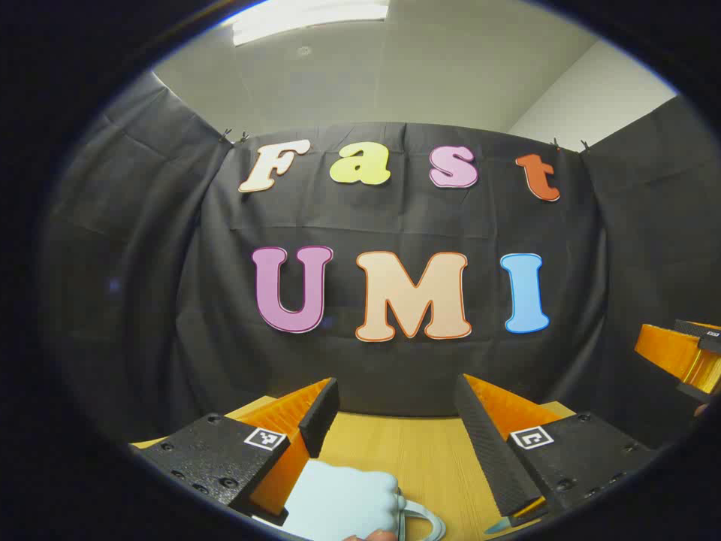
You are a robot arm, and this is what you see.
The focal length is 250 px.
The black cloth wall at (399, 219): more than 40cm from the lens or not?
Options: Yes | No
-> Yes
Between the wooden bench at (413, 451) and the point at (547, 387), how far is it?
Options: 54.4cm | 108.9cm | 77.0cm | 153.9cm
-> 54.4cm
Find out if the wooden bench at (413, 451) is farther than 110cm from the camera
Options: No | Yes
-> No
